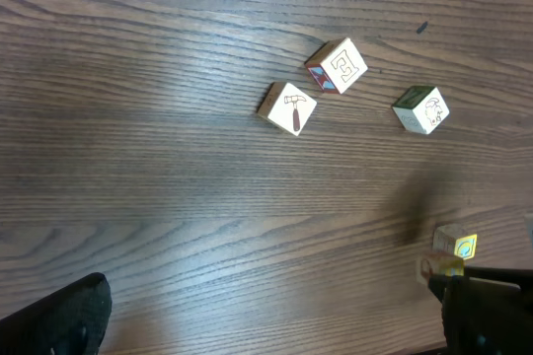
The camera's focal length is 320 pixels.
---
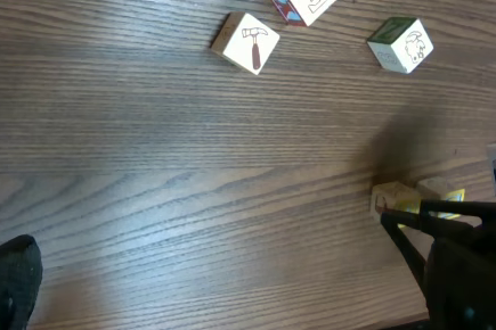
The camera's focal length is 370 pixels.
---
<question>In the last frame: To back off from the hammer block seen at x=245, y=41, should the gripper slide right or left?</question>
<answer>left</answer>
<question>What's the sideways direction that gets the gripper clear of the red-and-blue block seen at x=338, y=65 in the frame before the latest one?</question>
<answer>left</answer>
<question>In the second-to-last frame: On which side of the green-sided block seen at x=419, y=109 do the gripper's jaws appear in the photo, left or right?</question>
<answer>left</answer>
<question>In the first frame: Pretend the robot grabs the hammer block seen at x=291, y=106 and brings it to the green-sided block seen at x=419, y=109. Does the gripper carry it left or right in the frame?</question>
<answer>right</answer>
